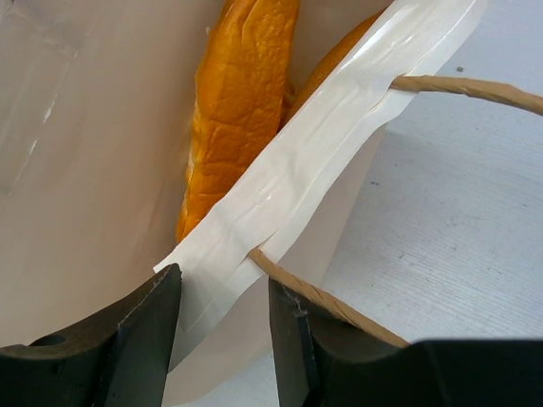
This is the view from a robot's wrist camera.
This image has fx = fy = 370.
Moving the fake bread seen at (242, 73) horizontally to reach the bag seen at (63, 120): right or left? left
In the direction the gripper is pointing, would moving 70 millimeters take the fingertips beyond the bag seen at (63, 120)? No.
